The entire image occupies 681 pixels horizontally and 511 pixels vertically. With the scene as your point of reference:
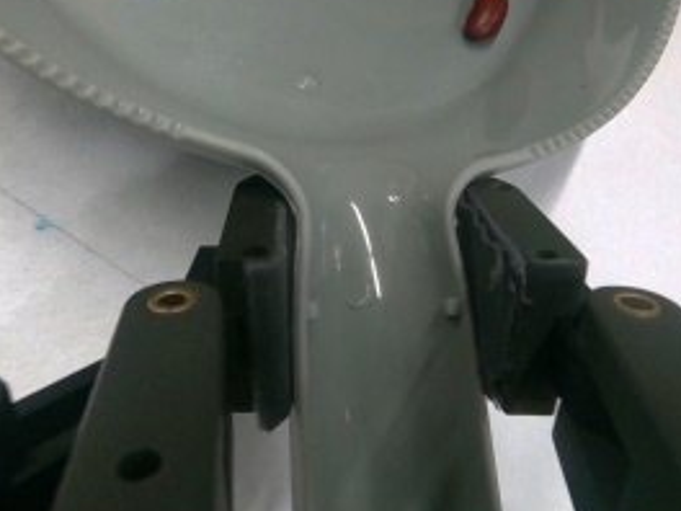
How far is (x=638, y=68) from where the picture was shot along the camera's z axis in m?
0.109

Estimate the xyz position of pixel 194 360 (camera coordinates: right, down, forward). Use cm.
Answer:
(-1.6, 1.2, 6.1)

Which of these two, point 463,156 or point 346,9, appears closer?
point 463,156

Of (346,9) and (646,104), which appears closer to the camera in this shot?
(346,9)

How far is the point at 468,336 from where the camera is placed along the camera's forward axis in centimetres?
8.7

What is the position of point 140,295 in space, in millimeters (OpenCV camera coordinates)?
(-26, 5, 72)

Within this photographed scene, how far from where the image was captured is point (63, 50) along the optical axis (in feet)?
0.296

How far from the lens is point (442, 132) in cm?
12.0

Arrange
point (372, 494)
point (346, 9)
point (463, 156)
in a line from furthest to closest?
point (346, 9) > point (463, 156) > point (372, 494)

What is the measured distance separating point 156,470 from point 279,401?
0.031 meters

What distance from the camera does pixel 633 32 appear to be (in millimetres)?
114

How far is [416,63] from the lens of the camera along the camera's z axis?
0.131 meters

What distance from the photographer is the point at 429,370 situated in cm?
8.4

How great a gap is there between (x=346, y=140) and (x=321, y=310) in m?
0.042

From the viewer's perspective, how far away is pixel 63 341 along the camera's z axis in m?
0.103

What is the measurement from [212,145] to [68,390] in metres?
0.043

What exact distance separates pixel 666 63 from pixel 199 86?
0.137 meters

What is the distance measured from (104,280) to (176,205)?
0.068ft

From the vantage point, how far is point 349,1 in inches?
5.10

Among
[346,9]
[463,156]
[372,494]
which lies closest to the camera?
[372,494]

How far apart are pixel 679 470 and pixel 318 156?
2.93 inches

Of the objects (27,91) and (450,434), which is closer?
(450,434)

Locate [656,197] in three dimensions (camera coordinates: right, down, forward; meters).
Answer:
(0.086, -0.016, 0.152)
